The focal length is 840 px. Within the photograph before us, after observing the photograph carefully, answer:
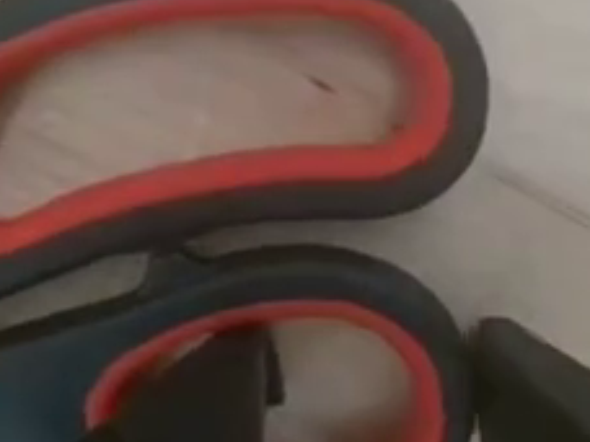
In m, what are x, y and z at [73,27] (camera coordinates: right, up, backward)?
(-0.022, 0.020, -0.084)

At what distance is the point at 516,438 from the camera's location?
0.294ft

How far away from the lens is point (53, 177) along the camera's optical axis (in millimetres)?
94

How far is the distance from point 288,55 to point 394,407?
0.141 ft

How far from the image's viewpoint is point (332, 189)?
87 millimetres

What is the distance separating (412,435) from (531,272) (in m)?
0.023

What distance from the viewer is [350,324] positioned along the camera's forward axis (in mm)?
98

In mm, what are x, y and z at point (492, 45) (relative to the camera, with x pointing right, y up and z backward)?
(22, 19, -92)

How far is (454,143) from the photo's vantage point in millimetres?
88

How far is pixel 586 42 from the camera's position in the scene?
0.301ft

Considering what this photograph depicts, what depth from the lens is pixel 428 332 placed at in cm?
8.9

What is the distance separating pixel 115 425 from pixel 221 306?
0.067 feet

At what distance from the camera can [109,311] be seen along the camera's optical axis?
9.0cm

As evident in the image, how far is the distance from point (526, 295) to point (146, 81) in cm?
5.0

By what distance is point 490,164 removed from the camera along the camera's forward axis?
0.309 ft

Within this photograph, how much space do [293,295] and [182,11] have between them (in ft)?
0.103

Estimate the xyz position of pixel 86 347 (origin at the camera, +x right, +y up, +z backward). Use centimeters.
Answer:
(-2.2, -1.3, -8.9)

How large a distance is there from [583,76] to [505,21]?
0.011 metres
